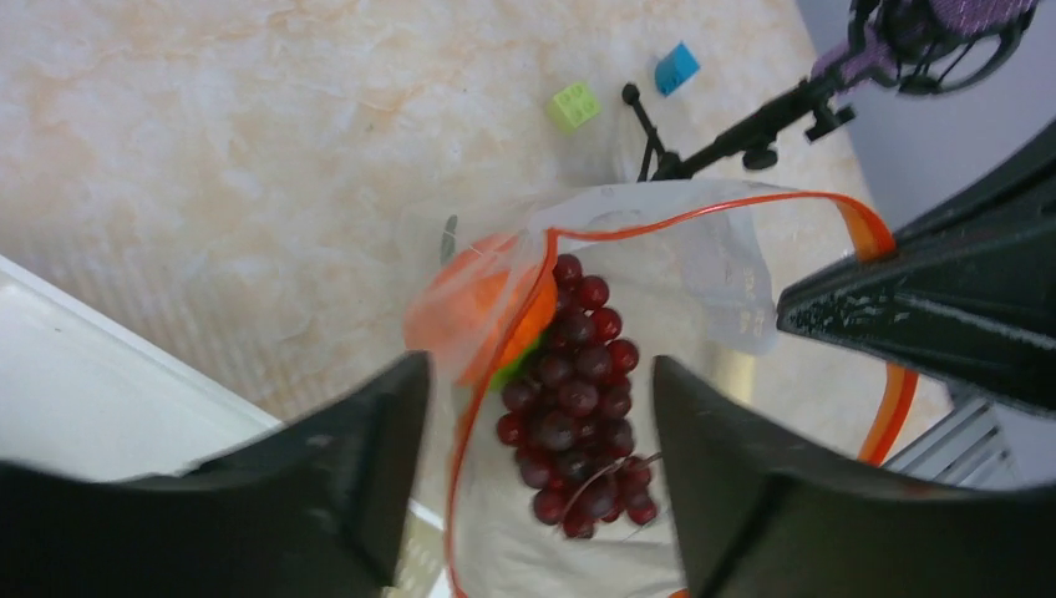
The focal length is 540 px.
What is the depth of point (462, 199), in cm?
41.6
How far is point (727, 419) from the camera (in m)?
0.096
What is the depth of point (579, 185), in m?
0.466
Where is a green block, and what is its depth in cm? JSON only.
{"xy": [573, 106], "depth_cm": 45.4}
